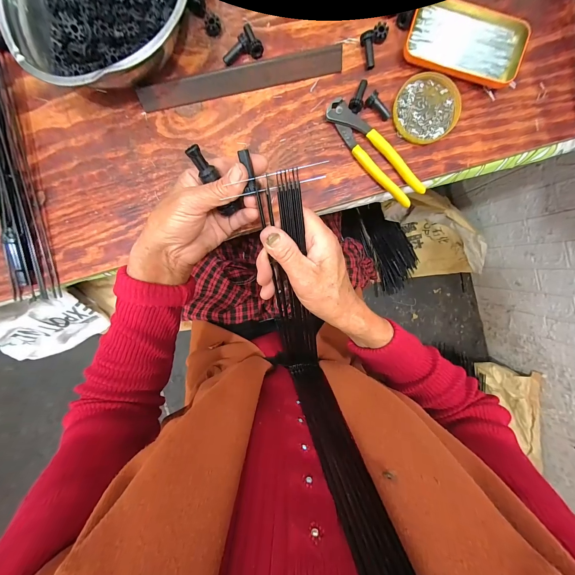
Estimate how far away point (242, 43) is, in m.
0.321
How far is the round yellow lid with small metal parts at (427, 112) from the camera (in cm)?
33.9
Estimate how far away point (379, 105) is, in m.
0.332
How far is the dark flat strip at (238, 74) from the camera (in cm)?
33.1
